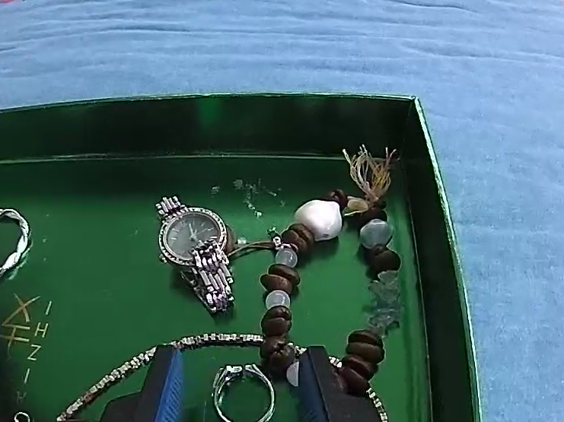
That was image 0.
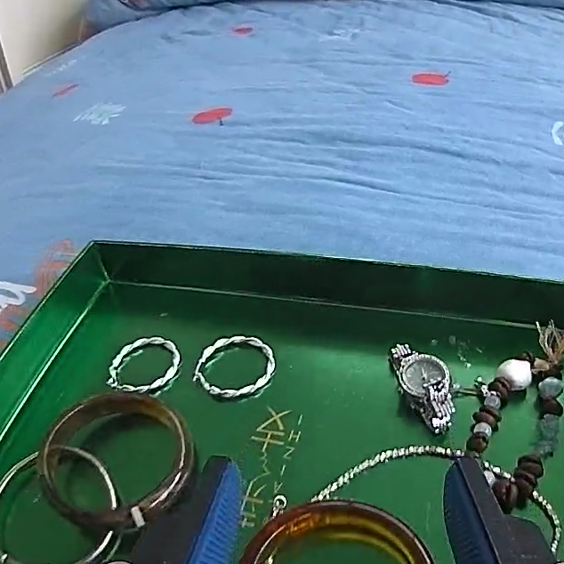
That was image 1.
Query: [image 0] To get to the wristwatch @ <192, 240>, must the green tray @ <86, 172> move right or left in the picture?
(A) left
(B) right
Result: B
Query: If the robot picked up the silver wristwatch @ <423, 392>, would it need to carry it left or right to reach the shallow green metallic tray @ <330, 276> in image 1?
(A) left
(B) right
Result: A
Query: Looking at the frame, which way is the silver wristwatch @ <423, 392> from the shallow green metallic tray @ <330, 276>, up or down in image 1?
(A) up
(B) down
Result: B
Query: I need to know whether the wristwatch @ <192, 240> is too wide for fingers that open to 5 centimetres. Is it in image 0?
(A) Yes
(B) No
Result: B
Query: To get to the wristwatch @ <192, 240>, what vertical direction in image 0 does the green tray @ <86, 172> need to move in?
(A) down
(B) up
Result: A
